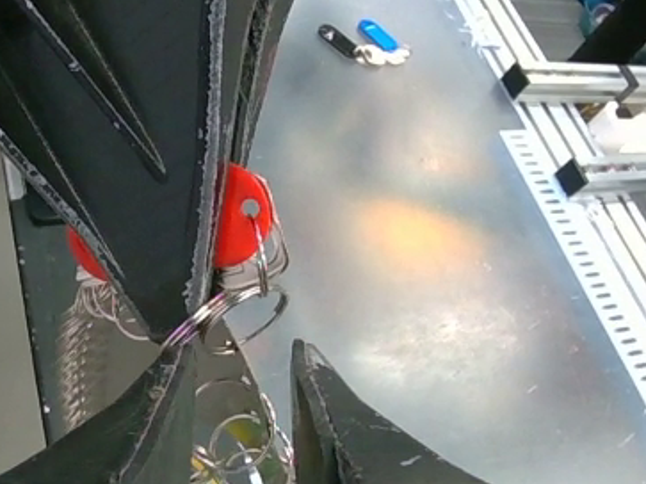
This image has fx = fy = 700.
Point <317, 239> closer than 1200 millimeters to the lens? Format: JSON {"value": true}
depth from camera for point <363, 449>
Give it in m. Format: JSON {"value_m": 0.088}
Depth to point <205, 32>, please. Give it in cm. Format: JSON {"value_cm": 12.1}
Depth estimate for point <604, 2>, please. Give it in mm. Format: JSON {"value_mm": 2901}
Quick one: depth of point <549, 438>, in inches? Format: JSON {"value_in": 21.1}
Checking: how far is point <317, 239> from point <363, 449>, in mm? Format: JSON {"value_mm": 458}
